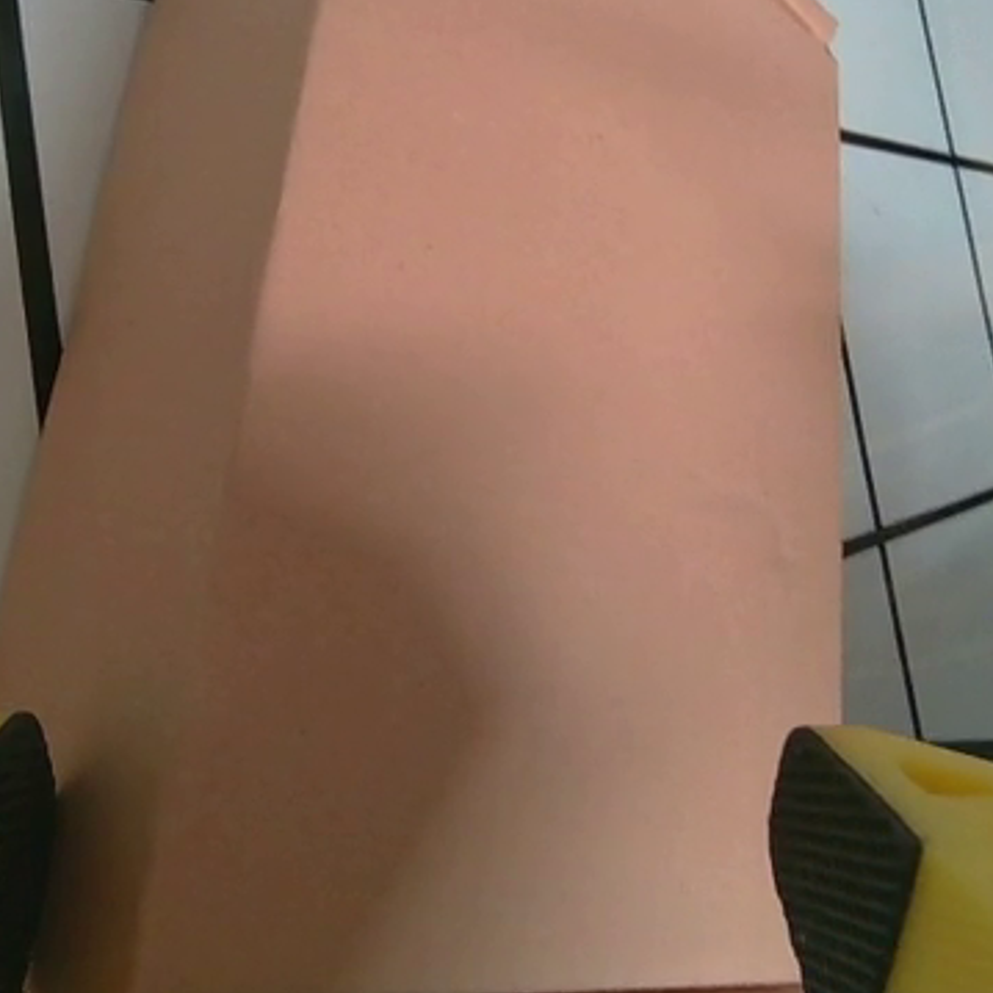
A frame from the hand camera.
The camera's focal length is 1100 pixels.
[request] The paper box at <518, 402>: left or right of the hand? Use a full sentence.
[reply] Compared with the jaws, the paper box at <518, 402> is off to the right.
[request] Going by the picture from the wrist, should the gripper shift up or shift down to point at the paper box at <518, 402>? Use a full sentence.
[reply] In this camera frame, the fingers aim at the paper box at <518, 402> once they move up.
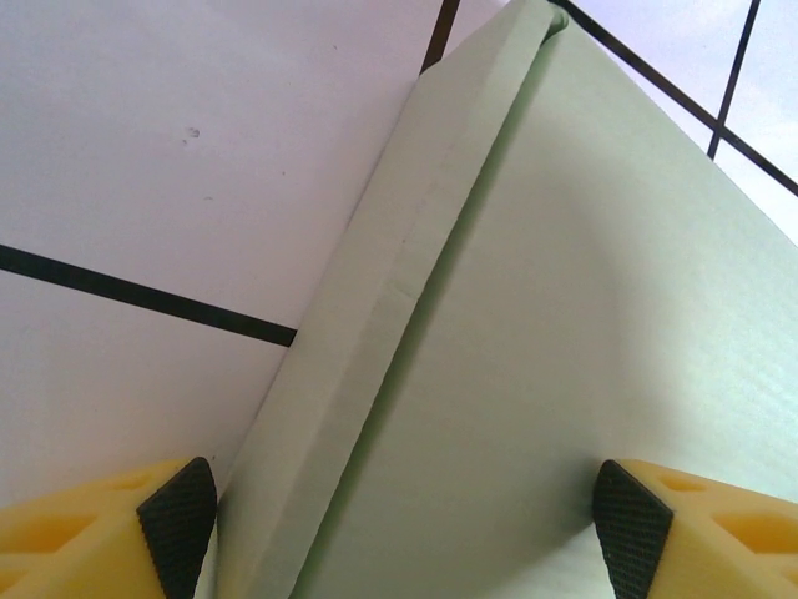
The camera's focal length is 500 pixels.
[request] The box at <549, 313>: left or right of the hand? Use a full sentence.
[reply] Compared with the jaws, the box at <549, 313> is off to the right.
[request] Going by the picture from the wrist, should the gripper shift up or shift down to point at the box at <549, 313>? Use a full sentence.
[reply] In this camera frame, the fingers aim at the box at <549, 313> once they move up.
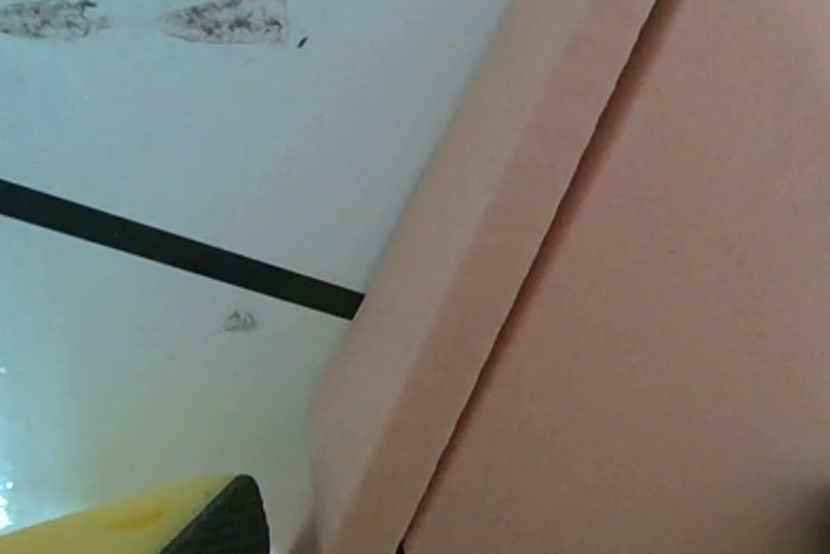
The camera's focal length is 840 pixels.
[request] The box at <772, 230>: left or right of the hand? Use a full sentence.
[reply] Compared with the jaws, the box at <772, 230> is off to the right.
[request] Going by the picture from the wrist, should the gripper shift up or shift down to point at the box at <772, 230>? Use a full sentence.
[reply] In this camera frame, the fingers aim at the box at <772, 230> once they move up.
